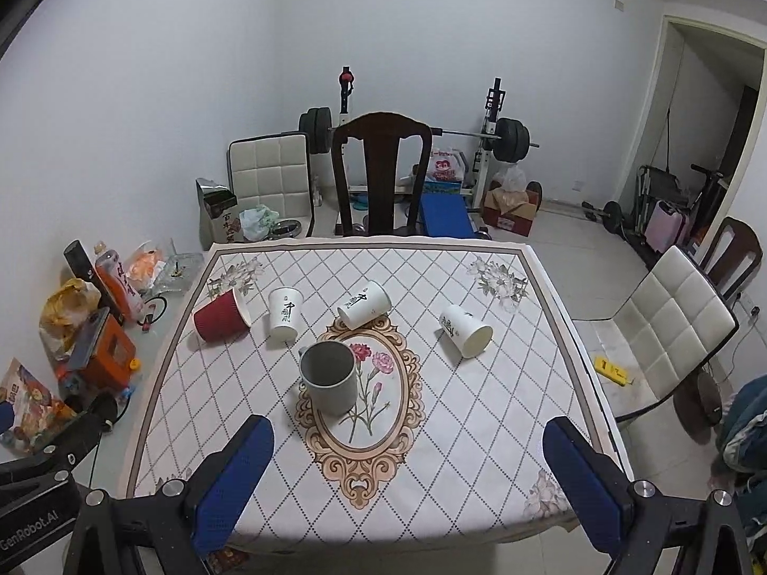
Prompt: Would the white cup at pixel 469,334 be too wide to fit between fingers spread 5 inches apart? Reply YES or NO.
Response: NO

Prompt: If the floral medallion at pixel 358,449 were picked up and set down at the red cup at pixel 223,317, which way would it have moved across the image: left or right?
Response: left

Prompt: In the frame, which way do you look from the floral medallion to find the white cup at pixel 469,334: down or up?
Response: up

Prompt: left or right: which way does the red cup at pixel 223,317 go to reach the white cup at pixel 469,334?
Response: right

Prompt: In the displayed image, does the floral medallion lie down or up relative to the red cup at pixel 223,317?
Response: down

